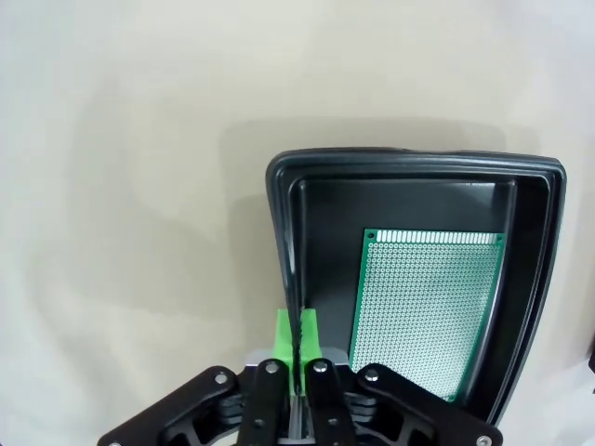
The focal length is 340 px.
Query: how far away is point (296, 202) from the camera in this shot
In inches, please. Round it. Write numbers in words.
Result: Six inches
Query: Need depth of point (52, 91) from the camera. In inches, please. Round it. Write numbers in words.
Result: Five inches
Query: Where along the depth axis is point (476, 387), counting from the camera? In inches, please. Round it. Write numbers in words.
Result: Seven inches
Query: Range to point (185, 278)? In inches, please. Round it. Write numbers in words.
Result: Six inches
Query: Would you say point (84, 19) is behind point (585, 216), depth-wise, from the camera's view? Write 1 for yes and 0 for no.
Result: 0
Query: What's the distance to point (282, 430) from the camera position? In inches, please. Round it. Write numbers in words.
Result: Three inches
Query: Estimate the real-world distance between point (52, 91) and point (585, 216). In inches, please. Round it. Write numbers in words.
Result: Thirteen inches
